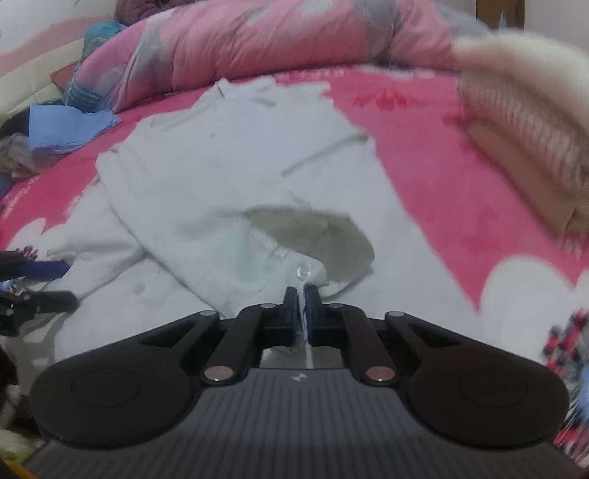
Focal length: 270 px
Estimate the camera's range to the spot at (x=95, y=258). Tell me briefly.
From the viewpoint of this photo, the spot at (x=95, y=258) is 21.6 cm away.
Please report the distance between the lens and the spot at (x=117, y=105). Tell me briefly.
Seen from the camera, the spot at (x=117, y=105) lies at a depth of 63.0 cm.
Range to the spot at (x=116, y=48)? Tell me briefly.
The z-distance from the camera to the spot at (x=116, y=48) is 53.1 cm.
